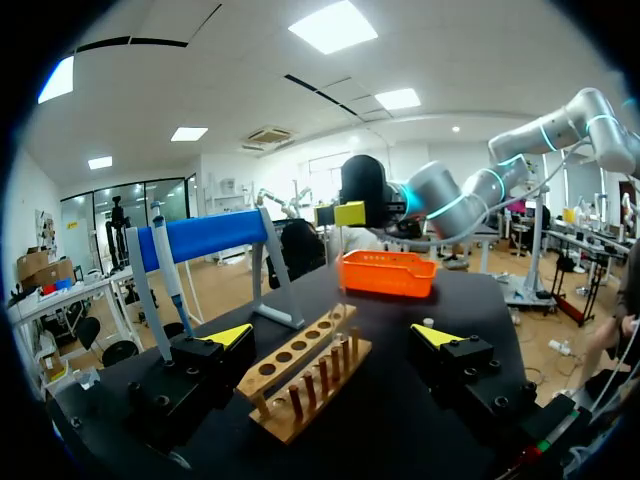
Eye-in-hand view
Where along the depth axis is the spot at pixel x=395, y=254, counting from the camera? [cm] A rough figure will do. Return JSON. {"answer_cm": 69}
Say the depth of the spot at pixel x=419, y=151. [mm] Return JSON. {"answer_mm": 4490}
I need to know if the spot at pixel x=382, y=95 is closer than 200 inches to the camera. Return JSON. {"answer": true}
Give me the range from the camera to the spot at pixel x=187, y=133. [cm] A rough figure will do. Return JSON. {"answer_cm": 261}
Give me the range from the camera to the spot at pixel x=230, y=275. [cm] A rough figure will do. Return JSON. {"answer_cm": 332}
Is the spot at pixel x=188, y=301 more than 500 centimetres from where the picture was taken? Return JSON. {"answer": false}
